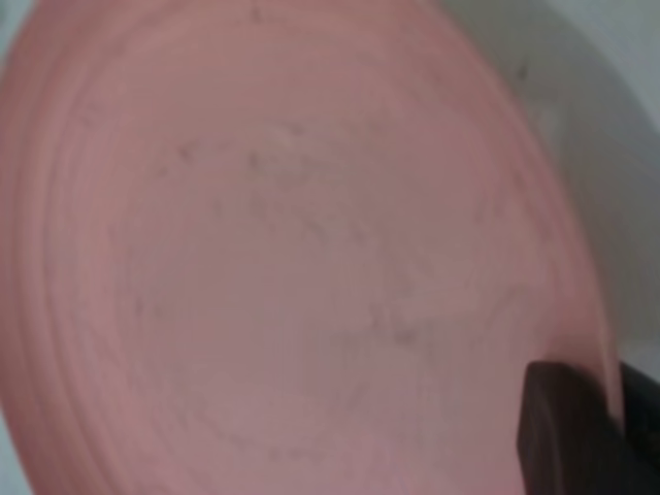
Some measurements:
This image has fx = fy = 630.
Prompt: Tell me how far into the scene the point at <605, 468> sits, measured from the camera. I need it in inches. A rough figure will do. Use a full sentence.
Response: Along the camera's viewing axis, the point at <605, 468> is 3 in out.

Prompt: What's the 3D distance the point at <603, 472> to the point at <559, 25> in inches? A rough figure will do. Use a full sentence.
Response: From the point at <603, 472> to the point at <559, 25> it is 4 in.

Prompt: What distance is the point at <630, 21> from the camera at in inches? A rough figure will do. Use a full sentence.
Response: The distance between the lens and the point at <630, 21> is 5 in.

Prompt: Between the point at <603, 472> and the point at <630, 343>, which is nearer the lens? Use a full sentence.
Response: Between the point at <603, 472> and the point at <630, 343>, the nearer to the camera turns out to be the point at <603, 472>.

